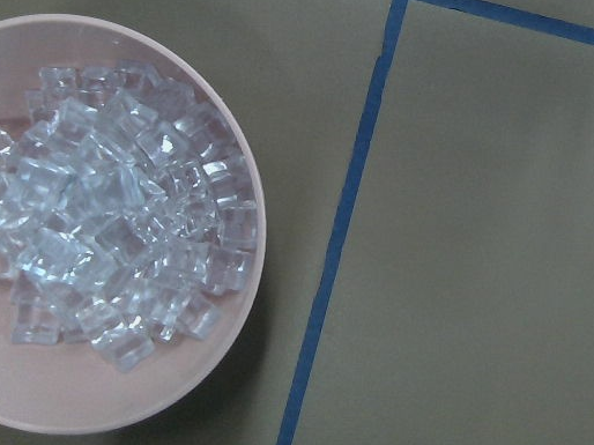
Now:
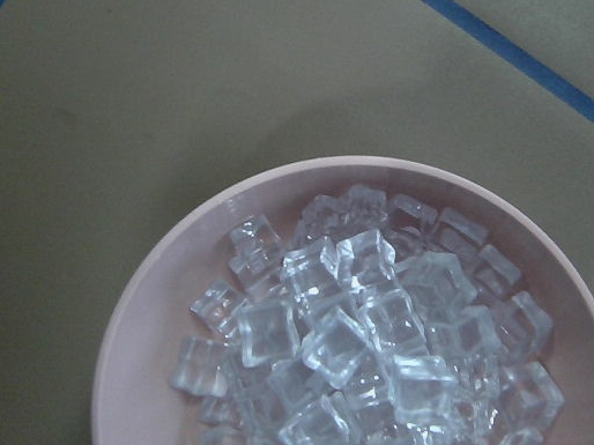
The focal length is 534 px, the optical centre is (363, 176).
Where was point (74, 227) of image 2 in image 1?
out of view
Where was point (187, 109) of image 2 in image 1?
out of view
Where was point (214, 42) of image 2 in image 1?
out of view
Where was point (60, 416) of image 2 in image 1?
out of view
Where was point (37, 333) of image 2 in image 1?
out of view
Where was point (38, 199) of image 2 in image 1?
out of view
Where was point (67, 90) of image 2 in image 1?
out of view
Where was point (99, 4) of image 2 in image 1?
out of view
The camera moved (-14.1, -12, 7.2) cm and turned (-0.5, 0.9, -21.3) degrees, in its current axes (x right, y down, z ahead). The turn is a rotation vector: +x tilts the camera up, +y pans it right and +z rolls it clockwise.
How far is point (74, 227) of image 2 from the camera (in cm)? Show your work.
In image 1: out of view, so can't triangulate
Estimated depth ≈ 28.6 cm
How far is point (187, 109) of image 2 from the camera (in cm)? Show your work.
In image 1: out of view, so can't triangulate
Estimated depth ≈ 28.3 cm
